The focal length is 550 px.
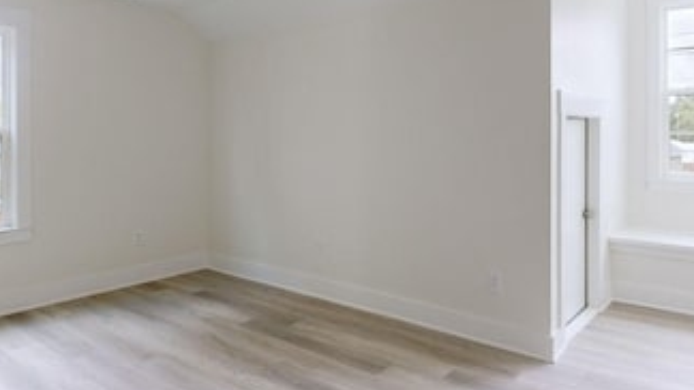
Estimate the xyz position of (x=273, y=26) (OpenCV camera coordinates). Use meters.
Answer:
(-0.61, -1.45, 4.61)

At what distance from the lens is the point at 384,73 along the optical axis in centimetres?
389

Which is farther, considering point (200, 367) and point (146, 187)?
point (146, 187)

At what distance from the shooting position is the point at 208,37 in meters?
5.26

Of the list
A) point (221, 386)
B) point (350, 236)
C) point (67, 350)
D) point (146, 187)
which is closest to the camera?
point (221, 386)

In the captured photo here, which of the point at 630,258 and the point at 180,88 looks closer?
the point at 630,258

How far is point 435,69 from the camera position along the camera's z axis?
358 centimetres

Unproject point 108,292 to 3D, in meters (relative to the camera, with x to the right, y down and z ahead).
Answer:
(-1.90, 0.76, 4.79)

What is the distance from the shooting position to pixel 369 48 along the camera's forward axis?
3956 mm

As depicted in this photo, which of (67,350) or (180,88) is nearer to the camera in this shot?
(67,350)

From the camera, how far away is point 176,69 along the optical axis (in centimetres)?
518

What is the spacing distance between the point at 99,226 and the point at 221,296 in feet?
3.98

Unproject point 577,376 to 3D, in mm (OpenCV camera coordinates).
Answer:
(1262, 970, 2963)

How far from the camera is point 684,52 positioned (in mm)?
4031

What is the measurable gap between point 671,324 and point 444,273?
158 centimetres

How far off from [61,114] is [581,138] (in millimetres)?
3983

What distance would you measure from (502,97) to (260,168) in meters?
2.45

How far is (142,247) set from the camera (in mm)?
5094

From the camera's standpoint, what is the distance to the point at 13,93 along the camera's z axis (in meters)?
4.28

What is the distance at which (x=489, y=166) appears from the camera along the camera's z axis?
3375 millimetres

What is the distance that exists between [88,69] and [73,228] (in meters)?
1.28

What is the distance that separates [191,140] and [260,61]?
3.61ft

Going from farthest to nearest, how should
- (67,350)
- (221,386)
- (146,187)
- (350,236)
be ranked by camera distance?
(146,187) > (350,236) > (67,350) > (221,386)
